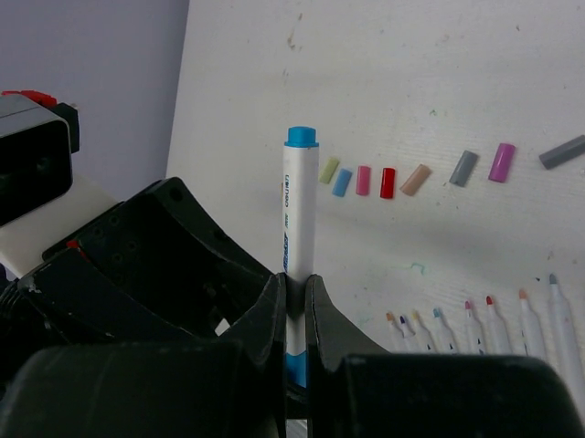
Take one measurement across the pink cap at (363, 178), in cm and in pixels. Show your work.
Real size ≈ 3.0 cm
Edges: (362, 194), (364, 166)
Size in pixels = sqrt((364 - 362)^2 + (194 - 166)^2) = 28 px
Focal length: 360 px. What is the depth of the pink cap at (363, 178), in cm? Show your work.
Distance = focal length * real size / size in pixels = 360 * 3.0 / 28 = 38.6 cm
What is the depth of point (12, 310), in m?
0.186
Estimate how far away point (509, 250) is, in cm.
29.0
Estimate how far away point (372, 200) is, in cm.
38.1
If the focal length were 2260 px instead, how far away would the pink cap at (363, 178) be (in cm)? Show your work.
Distance = focal length * real size / size in pixels = 2260 * 3.0 / 28 = 242.1 cm
